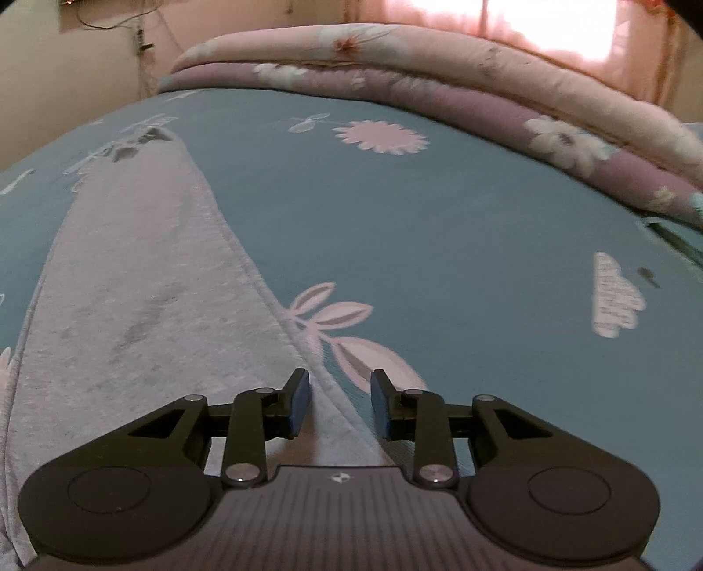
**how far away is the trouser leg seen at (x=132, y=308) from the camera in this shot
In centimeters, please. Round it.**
20 centimeters

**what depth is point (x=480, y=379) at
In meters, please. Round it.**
0.18 meters

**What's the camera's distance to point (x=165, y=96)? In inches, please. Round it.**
32 inches

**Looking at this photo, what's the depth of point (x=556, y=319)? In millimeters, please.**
211 millimeters

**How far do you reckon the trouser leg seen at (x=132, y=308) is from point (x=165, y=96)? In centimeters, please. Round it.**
100 centimeters

